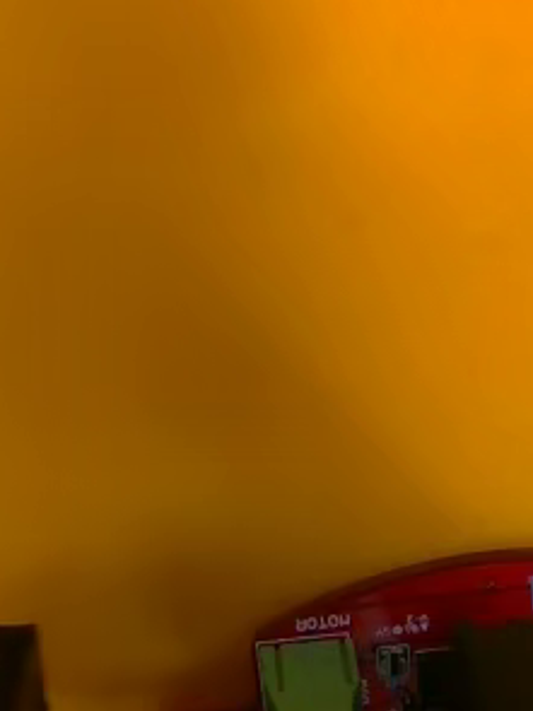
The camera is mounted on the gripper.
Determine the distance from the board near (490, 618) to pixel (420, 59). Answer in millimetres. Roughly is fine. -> 64
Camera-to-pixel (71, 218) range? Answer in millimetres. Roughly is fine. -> 84
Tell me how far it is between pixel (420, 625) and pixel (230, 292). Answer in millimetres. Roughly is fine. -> 46
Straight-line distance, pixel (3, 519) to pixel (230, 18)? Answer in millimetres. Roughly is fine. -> 58
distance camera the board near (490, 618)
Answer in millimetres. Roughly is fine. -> 110
